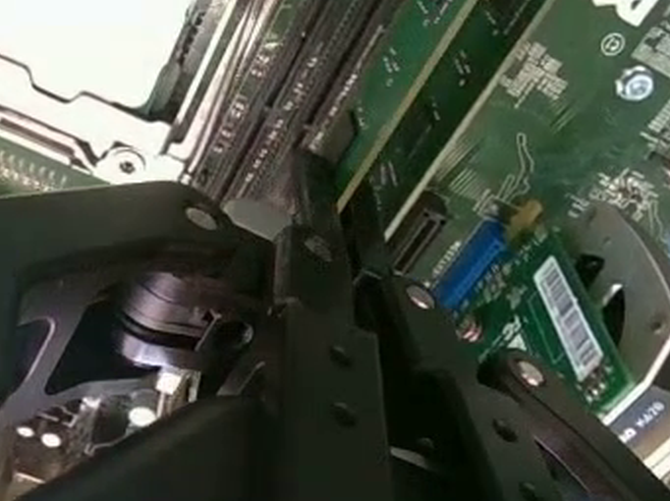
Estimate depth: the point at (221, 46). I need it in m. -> 0.172 m
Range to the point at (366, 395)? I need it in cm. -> 9.1 cm
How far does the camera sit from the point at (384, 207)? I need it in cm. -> 17.3 cm
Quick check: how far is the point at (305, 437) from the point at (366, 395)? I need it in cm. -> 1.4 cm
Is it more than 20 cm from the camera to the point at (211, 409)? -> No
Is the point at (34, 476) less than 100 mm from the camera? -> No
